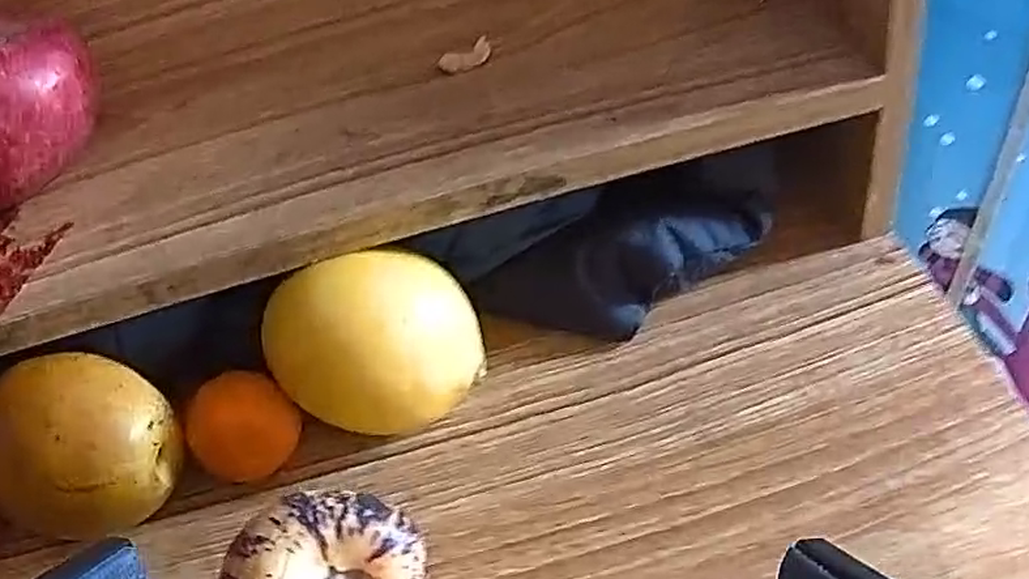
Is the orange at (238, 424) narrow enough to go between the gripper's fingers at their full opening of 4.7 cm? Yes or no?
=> Yes.
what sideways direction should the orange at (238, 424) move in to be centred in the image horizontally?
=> Right.
